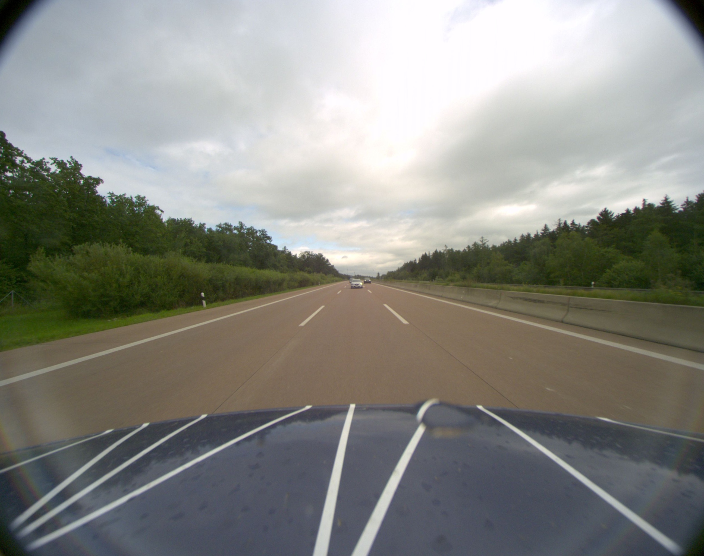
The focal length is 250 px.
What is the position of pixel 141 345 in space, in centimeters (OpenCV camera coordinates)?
(-578, 177, 675)

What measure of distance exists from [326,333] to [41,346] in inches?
324

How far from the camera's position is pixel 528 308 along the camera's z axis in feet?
30.3

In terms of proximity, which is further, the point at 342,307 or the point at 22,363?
the point at 342,307

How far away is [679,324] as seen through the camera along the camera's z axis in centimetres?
487

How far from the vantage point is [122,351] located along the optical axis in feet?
20.3

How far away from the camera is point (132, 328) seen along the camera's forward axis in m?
9.46

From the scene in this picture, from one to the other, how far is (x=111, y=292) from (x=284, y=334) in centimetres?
1320

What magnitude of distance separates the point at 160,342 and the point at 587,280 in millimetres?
58851

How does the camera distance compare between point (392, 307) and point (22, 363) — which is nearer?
point (22, 363)

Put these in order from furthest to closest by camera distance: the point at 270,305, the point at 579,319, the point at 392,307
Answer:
the point at 270,305, the point at 392,307, the point at 579,319

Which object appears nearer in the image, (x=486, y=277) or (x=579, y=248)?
(x=579, y=248)

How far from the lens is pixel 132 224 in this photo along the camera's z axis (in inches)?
1580

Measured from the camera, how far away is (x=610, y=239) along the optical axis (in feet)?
255

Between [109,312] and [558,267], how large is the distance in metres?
65.1

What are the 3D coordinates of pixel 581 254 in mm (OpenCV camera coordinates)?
(42843, -4861, 46334)

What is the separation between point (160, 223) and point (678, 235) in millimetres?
134021

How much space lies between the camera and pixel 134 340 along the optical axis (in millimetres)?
7427

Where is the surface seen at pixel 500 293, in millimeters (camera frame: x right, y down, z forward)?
(6585, 577, 11023)

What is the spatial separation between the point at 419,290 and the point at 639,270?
37.3 metres

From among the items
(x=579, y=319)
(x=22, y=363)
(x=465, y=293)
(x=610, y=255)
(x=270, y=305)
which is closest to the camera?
(x=22, y=363)

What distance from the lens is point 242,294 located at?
27343mm

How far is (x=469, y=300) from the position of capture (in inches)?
540
